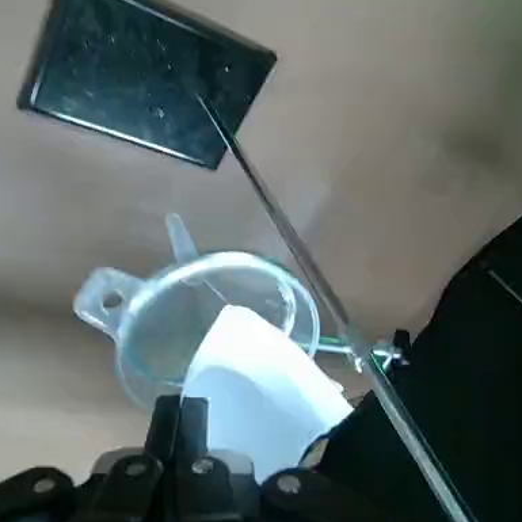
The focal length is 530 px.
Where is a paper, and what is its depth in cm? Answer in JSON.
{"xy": [273, 403], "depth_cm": 17.5}
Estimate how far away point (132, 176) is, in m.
0.55
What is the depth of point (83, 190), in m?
0.54
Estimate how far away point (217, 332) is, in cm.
17.5
